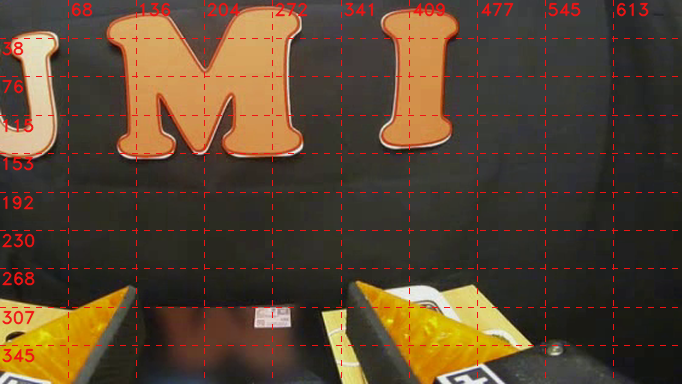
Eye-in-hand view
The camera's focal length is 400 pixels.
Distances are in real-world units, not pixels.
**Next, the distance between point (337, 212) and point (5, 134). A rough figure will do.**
about 709mm

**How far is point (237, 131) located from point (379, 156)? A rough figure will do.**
about 272mm

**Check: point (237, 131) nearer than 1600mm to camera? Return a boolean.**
true

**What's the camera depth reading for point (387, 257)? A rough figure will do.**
about 844mm

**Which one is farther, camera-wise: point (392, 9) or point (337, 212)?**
point (337, 212)

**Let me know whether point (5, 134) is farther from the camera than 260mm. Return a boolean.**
true

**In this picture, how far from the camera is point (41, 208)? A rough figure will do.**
about 670mm

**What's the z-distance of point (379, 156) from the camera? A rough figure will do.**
about 757mm

